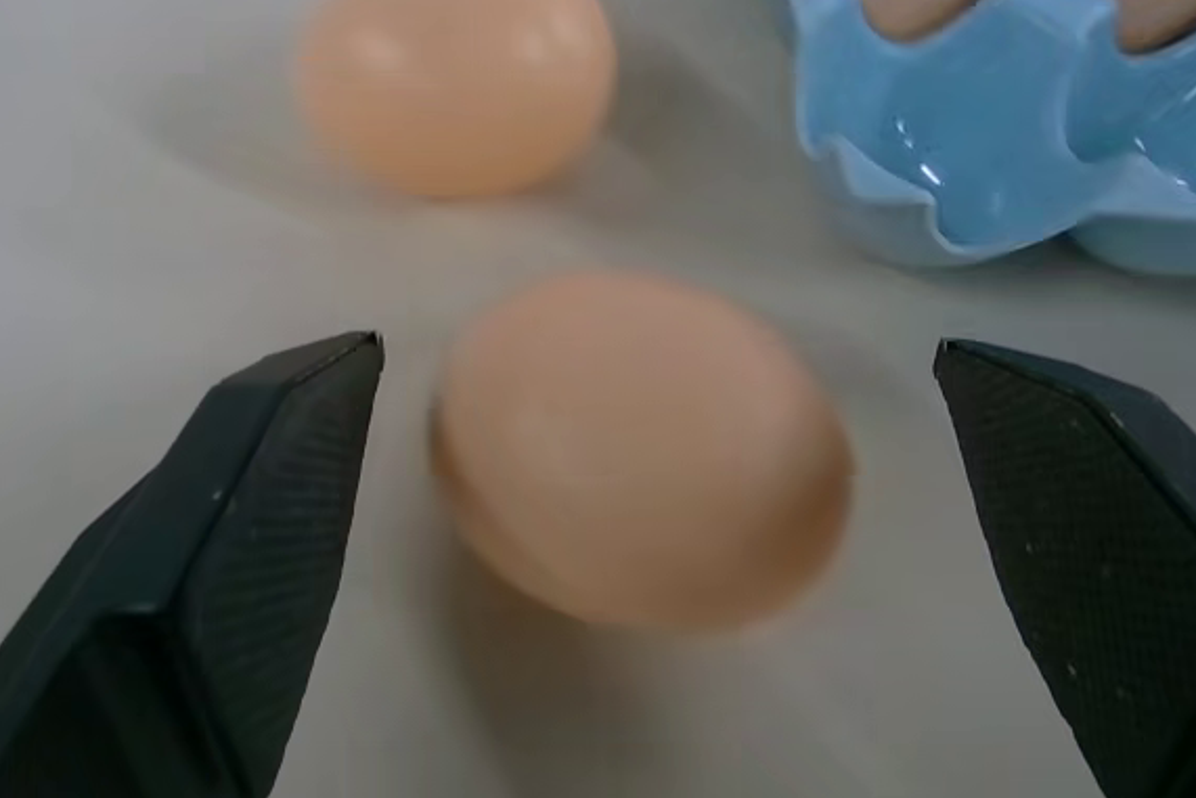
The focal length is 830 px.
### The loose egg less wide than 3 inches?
Yes

